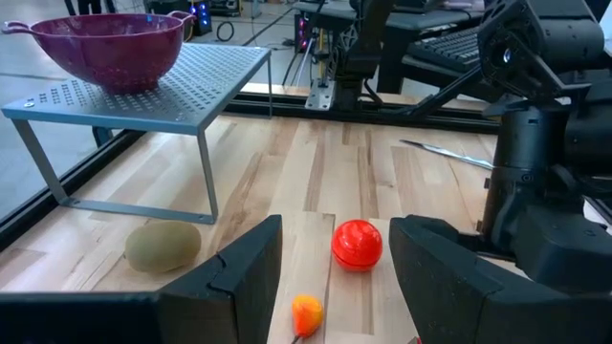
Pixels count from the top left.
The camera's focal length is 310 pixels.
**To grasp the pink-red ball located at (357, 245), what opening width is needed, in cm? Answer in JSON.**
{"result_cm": 5.2}

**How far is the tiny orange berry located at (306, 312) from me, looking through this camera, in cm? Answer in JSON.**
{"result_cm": 26.6}

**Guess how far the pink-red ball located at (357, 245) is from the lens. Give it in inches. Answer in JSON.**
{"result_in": 12.3}

